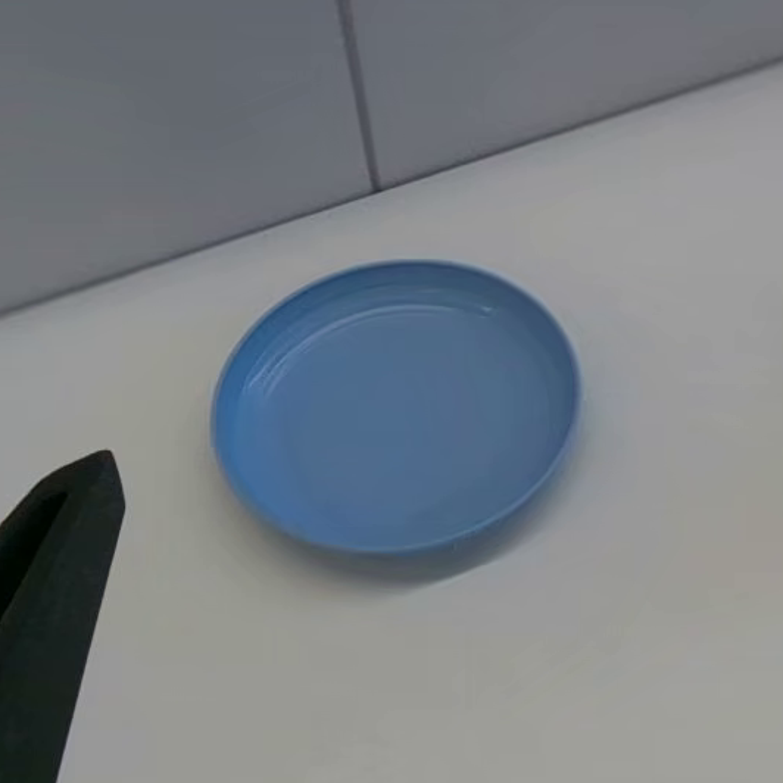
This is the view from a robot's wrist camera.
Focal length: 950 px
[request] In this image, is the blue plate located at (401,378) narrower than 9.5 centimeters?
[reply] no
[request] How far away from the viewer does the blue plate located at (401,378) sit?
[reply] About 54.7 centimeters from the camera.
